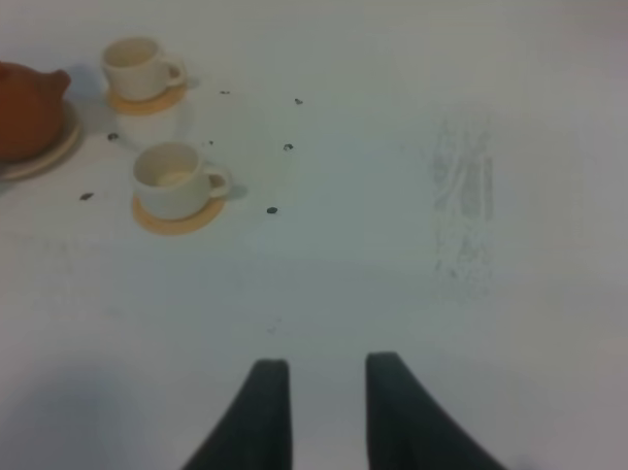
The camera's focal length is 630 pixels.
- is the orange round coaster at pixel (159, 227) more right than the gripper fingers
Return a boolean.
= false
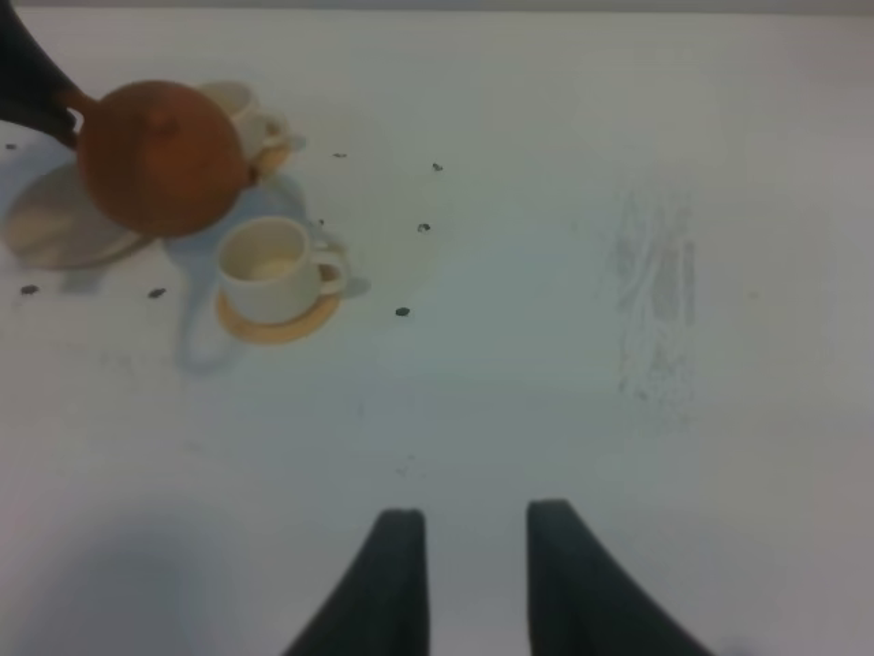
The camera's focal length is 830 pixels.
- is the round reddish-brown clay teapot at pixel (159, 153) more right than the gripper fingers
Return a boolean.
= false
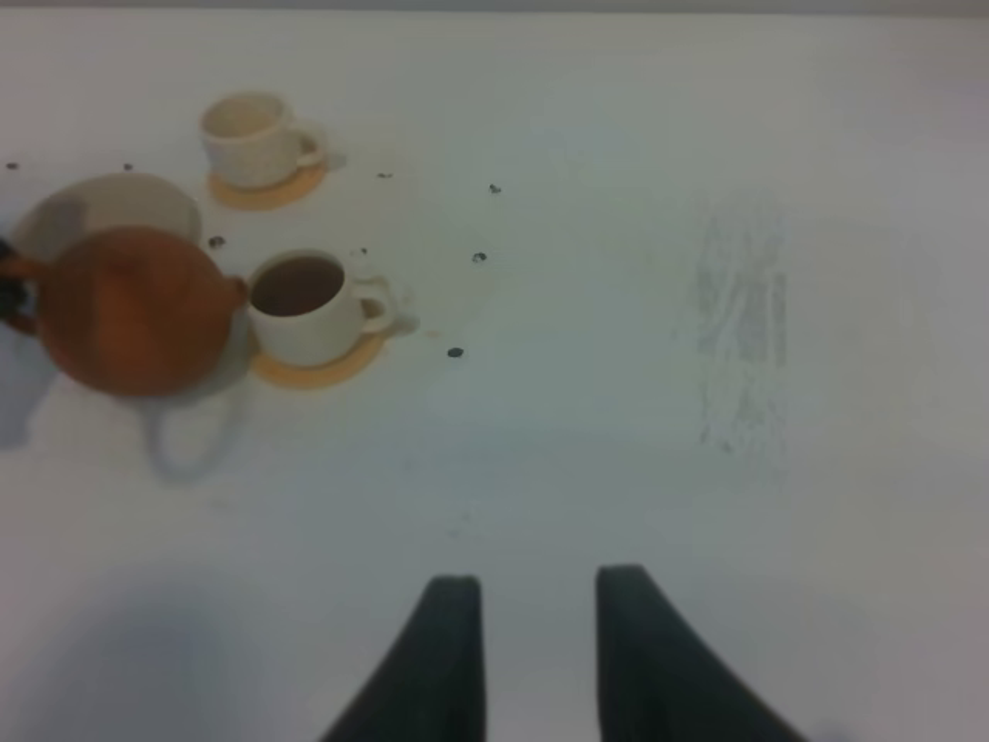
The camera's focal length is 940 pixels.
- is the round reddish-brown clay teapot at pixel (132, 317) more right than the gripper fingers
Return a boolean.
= false
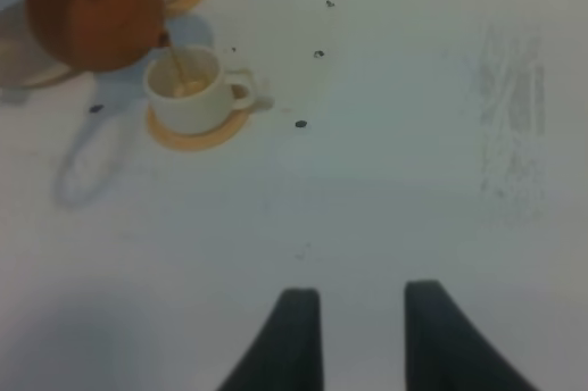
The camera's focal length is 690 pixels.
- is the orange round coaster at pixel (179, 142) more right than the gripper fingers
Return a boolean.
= false
